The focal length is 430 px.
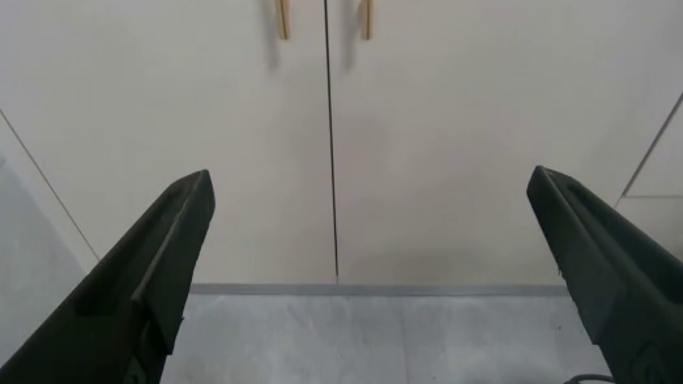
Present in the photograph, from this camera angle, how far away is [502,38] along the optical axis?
1.482ft

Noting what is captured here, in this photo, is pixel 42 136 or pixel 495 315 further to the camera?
pixel 495 315

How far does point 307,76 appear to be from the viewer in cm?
48.7

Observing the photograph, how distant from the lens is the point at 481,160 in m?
0.561

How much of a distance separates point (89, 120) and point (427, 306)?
2.179 feet

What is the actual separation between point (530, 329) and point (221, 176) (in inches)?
25.24

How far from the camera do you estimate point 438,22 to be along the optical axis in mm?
442

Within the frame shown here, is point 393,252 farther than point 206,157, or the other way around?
point 393,252

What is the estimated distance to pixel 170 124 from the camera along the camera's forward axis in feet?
1.764

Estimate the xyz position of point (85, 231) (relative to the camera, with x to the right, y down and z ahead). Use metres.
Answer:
(-0.406, 0.063, 0.667)

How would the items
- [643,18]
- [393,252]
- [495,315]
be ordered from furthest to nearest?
1. [495,315]
2. [393,252]
3. [643,18]

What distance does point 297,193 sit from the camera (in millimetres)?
608

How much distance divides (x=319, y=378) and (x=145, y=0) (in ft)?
2.060

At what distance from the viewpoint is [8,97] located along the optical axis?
516 mm

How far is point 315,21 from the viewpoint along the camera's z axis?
44.5cm

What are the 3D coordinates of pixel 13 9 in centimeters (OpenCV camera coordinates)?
(-34.8, -19.3, 45.1)

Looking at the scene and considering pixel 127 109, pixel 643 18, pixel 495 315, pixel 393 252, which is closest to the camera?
pixel 643 18

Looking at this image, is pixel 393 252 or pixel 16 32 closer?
pixel 16 32

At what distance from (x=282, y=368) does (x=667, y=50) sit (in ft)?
2.367

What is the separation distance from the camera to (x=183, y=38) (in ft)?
1.517

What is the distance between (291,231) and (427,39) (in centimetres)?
34.9

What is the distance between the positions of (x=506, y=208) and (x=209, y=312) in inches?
23.18

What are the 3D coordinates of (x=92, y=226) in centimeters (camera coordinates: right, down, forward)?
(-39.4, 5.5, 66.4)
